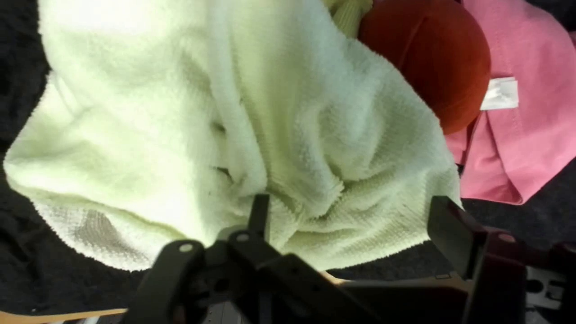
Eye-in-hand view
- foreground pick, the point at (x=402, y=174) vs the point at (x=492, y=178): the point at (x=402, y=174)
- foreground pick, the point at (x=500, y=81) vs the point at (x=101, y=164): the point at (x=101, y=164)
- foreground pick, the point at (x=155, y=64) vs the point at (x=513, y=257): the point at (x=513, y=257)
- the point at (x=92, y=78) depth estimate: 14.3 cm
